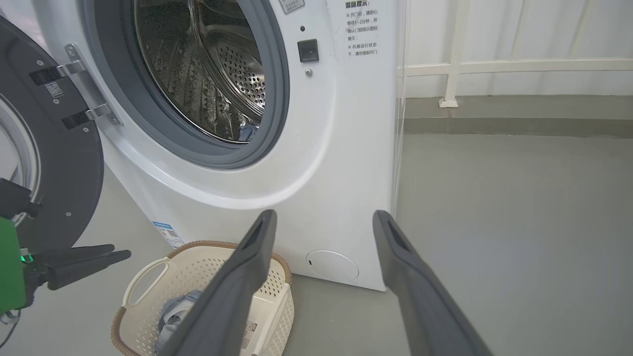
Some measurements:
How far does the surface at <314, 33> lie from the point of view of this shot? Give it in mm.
It's 244 mm away.
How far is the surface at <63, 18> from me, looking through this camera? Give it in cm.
Looks like 32.3 cm.
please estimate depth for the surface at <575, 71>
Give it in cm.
Depth: 84.9 cm.
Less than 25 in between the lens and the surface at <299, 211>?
yes
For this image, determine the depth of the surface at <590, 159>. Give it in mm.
I'd estimate 692 mm.
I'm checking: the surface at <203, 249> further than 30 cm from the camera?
yes
